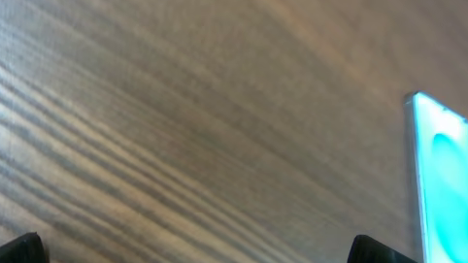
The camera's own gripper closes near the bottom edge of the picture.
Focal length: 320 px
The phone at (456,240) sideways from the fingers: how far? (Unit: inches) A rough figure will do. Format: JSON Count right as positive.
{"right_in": 6}

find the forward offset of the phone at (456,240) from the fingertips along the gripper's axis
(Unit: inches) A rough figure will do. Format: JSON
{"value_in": 3}

